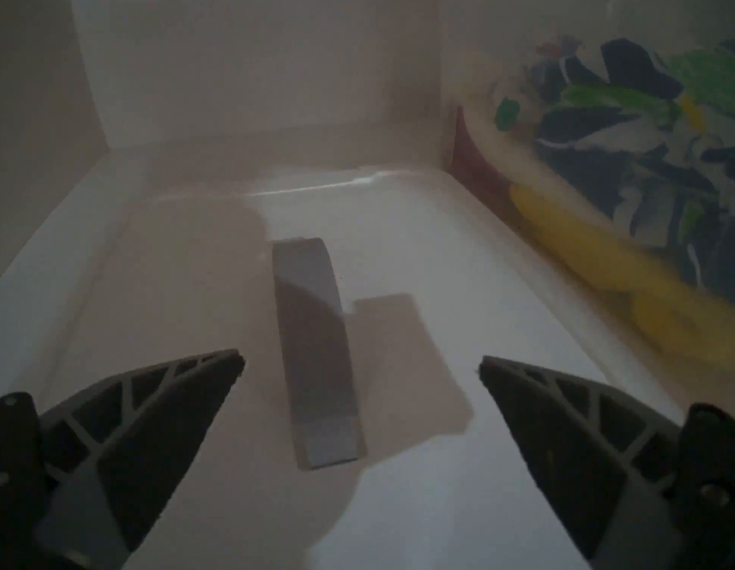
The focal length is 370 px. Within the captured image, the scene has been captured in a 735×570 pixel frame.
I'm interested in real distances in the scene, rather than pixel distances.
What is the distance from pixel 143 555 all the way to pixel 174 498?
0.074 feet

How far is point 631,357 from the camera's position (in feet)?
0.55

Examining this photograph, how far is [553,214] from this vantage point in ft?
0.76

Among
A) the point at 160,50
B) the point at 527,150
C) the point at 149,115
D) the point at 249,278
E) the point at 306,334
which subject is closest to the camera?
the point at 306,334

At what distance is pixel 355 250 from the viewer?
0.24 metres

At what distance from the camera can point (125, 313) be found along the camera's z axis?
0.20 meters

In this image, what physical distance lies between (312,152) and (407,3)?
245mm

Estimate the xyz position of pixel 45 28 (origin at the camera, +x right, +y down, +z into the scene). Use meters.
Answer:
(-0.332, -0.258, 0.276)

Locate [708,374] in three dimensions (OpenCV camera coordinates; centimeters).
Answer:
(16.7, 4.6, 15.5)

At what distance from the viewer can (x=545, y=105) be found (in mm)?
216

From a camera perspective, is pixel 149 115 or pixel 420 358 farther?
pixel 149 115

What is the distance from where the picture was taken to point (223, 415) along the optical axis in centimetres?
15.2

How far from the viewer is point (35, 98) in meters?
0.28

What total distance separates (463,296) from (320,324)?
0.10m

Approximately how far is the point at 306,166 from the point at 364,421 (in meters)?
0.29

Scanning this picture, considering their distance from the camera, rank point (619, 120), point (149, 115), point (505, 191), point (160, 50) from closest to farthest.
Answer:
point (619, 120) → point (505, 191) → point (160, 50) → point (149, 115)

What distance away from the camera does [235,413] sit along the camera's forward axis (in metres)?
0.15

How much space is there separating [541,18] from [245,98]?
38.2cm

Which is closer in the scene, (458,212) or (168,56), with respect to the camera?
(458,212)

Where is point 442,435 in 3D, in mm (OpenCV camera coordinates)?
(30, 60, 146)

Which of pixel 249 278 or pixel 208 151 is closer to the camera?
pixel 249 278

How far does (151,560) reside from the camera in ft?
0.35

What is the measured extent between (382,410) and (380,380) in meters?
0.01
